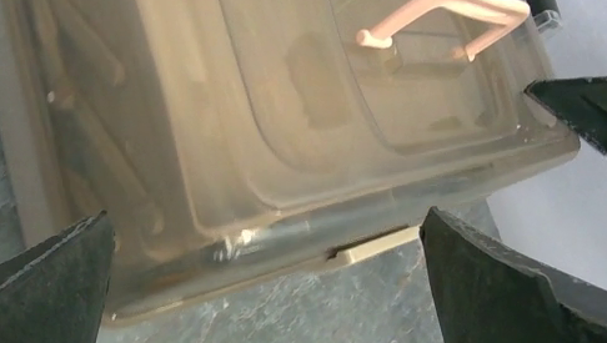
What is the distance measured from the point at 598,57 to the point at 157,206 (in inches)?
25.44

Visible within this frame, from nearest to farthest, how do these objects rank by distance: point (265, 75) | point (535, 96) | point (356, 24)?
1. point (265, 75)
2. point (356, 24)
3. point (535, 96)

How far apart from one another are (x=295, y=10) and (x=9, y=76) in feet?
0.541

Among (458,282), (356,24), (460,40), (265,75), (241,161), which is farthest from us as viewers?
(460,40)

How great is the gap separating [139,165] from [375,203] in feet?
0.384

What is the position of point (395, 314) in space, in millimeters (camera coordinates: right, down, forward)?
(95, 149, 571)

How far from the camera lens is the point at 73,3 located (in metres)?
0.244

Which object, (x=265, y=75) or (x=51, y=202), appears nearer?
(x=265, y=75)

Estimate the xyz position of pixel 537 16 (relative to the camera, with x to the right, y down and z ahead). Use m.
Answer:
(0.242, -0.161, 0.568)

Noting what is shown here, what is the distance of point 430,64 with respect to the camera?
337 mm

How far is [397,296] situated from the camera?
0.580 meters

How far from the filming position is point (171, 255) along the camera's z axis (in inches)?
8.76

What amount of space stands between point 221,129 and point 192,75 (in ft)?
0.083

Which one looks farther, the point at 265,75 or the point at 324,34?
the point at 324,34

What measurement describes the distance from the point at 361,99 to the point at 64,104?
0.492 ft

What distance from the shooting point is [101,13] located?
0.230 meters

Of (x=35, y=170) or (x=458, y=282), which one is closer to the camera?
(x=458, y=282)

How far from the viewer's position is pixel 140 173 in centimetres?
22.9

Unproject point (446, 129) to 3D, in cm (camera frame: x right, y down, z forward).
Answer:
(8.6, -2.6, 33.1)

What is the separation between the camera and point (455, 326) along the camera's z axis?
4.97 inches

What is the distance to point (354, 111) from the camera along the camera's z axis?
0.910 ft

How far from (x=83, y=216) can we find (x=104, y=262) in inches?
5.37

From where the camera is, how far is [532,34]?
0.431m
